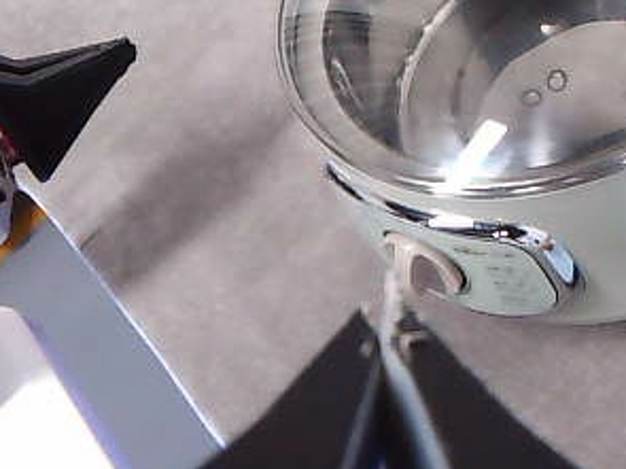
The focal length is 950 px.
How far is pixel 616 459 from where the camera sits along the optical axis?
41.3 centimetres

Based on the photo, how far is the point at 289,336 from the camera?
52.1 centimetres

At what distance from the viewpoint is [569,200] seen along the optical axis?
0.341 metres

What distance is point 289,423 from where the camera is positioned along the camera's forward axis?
0.097m

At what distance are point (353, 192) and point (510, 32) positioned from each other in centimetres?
16.2

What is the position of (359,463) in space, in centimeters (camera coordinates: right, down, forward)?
(0.5, 2.4, 10.4)

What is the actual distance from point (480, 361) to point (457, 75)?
0.148 m

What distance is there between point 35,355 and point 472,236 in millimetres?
418

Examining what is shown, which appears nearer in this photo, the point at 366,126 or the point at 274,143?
the point at 366,126

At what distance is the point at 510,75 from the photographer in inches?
19.79

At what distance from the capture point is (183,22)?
2.263ft

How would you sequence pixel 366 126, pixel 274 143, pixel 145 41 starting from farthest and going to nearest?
pixel 145 41 > pixel 274 143 > pixel 366 126

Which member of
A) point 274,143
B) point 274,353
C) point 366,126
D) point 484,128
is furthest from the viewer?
point 274,143

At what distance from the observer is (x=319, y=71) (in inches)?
16.54

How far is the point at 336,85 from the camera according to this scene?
0.421 m

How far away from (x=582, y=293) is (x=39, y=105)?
11.17 inches

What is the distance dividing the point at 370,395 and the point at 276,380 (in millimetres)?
409

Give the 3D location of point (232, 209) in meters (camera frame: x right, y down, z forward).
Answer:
(-0.049, -0.016, 0.584)

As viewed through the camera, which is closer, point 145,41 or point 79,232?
point 79,232

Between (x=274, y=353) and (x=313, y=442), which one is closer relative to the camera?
(x=313, y=442)

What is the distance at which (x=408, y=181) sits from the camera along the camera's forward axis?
1.207 feet

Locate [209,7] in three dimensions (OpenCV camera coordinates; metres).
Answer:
(-0.075, -0.164, 0.686)

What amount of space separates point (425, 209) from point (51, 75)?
0.222 m
